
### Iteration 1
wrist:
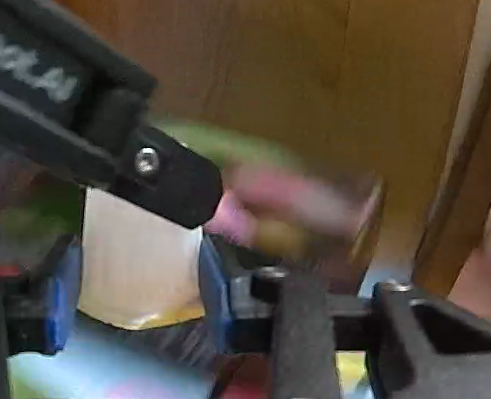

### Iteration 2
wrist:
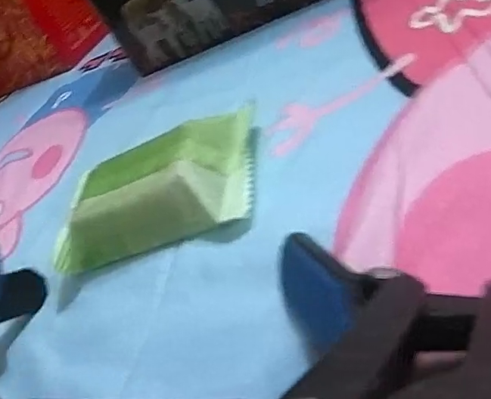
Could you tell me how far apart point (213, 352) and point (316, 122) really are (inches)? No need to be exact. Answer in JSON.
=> {"answer_in": 4}
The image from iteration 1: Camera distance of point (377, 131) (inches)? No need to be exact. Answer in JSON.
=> {"answer_in": 16}
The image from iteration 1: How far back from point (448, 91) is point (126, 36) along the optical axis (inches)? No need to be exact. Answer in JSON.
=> {"answer_in": 3}
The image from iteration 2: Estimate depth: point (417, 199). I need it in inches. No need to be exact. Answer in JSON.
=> {"answer_in": 6}
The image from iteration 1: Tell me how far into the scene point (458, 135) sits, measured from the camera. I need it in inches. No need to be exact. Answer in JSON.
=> {"answer_in": 16}
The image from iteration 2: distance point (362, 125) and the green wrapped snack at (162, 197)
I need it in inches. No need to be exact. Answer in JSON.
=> {"answer_in": 3}
